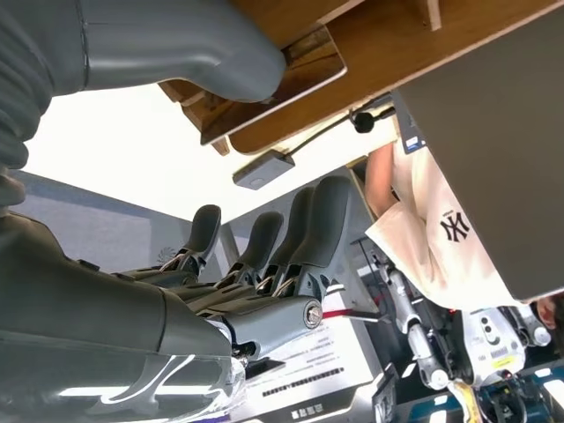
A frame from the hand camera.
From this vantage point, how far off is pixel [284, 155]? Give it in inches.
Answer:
about 19.4 in
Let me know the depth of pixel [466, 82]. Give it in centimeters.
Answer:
about 33.7 cm
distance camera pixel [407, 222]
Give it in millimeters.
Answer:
about 930 mm
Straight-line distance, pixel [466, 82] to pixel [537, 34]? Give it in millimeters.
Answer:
about 68 mm
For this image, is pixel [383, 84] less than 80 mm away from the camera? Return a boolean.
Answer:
false
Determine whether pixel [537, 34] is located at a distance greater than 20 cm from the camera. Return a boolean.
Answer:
true
